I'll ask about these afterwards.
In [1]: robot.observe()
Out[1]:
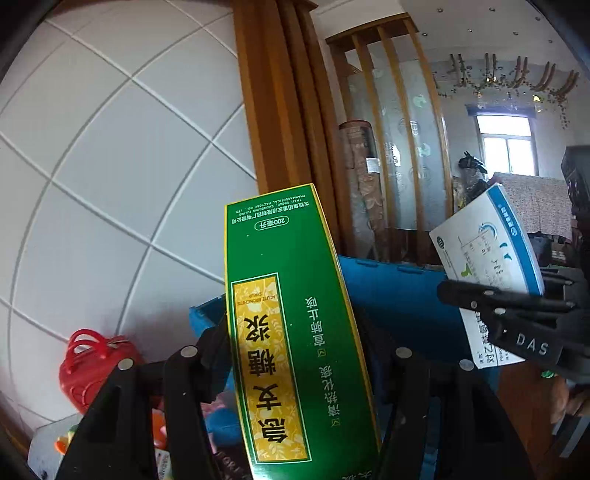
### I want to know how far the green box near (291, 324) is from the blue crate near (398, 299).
501mm

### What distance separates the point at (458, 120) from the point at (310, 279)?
4126mm

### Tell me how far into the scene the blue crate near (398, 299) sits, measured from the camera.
506mm

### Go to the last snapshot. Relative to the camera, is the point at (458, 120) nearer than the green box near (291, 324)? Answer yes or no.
No

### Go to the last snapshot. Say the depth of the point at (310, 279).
96mm

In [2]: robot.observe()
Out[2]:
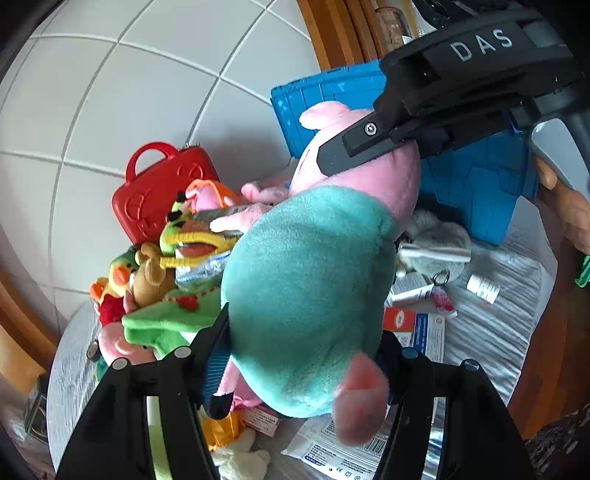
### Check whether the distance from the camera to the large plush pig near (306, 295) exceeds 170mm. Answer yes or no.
No

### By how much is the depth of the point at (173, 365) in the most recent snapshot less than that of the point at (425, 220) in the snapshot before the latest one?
1260mm

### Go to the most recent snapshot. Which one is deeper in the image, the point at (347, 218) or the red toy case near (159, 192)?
The red toy case near (159, 192)

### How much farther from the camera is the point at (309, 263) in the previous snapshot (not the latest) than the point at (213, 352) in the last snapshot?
26mm

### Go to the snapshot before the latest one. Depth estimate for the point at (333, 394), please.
70mm

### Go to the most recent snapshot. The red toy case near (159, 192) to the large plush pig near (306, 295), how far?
543mm

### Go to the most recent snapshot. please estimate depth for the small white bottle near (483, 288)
227mm

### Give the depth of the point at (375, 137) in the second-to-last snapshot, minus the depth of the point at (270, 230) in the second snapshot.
1202mm

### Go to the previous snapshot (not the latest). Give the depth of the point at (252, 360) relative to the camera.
81mm

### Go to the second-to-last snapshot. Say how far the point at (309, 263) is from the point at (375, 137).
1509mm

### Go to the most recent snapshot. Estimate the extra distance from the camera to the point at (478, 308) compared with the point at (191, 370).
162mm

